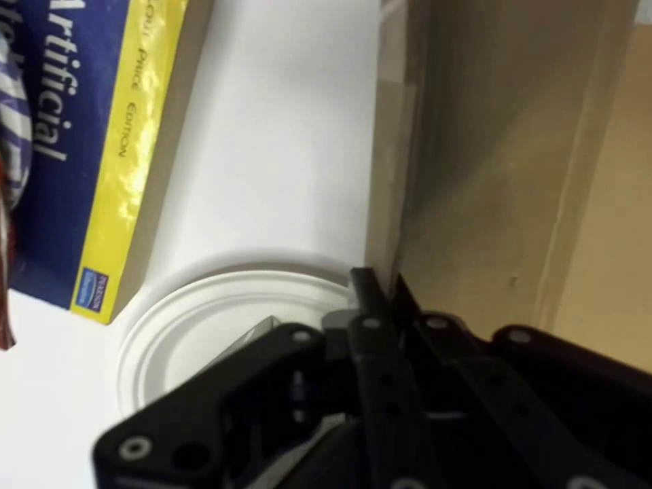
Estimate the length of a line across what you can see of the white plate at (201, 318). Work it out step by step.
Physical size ≈ 14.7 cm
Opposite edges: (118, 368), (316, 277)
Size in the image = √((316 − 118)² + (368 − 277)²) = 218 px
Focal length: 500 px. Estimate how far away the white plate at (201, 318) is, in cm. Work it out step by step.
Distance from the camera = focal length × physical size / size in the image = 500 × 14.7 / 218 = 33.7 cm
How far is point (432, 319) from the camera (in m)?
0.13
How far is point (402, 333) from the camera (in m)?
0.14
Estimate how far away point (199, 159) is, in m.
0.29
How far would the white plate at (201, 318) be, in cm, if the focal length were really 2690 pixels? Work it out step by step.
Distance from the camera = focal length × physical size / size in the image = 2690 × 14.7 / 218 = 181.4 cm
